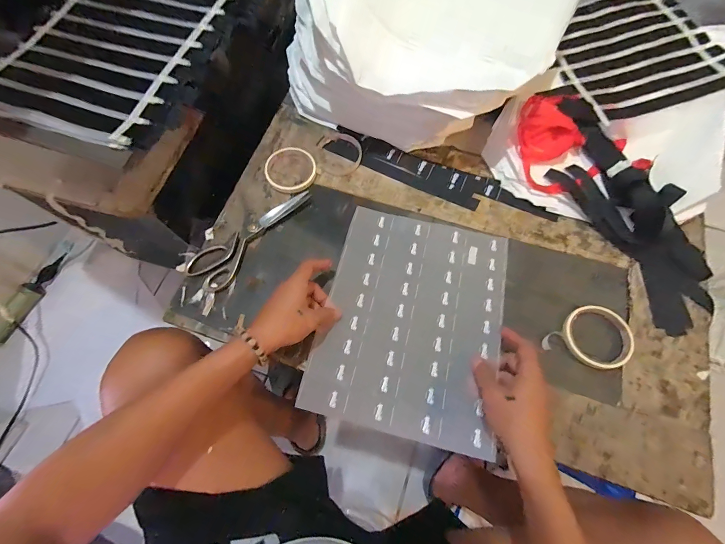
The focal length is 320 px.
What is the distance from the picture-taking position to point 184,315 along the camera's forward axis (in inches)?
19.15

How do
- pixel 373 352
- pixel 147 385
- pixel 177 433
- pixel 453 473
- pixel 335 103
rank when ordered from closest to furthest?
pixel 177 433 < pixel 147 385 < pixel 373 352 < pixel 335 103 < pixel 453 473

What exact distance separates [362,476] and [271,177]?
0.683m

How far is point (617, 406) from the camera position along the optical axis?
1.405 feet

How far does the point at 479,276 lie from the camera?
502 mm

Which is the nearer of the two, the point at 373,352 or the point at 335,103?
the point at 373,352

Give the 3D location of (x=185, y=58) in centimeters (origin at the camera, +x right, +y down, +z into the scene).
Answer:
(-24.4, -29.3, 44.3)

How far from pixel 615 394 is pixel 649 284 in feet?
0.611

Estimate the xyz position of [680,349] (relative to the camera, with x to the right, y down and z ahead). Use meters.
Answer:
(0.442, 0.108, 0.450)

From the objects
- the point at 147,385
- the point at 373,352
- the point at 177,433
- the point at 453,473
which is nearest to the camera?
the point at 177,433

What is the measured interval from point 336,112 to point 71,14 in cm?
41.6

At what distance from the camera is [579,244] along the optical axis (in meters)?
0.524

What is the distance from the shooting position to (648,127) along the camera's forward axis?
54.5cm

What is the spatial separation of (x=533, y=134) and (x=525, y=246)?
0.598 ft

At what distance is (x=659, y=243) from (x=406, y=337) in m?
0.414

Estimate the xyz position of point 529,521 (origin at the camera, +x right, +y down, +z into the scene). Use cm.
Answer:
(16.7, 25.0, 32.3)

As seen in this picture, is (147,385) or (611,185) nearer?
(147,385)

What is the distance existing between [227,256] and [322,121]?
0.311m

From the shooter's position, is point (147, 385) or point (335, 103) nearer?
point (147, 385)

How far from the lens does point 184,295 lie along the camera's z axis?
1.625 feet

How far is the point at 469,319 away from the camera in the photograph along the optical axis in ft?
1.548

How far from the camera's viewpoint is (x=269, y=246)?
1.731 ft

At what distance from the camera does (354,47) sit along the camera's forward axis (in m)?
0.462
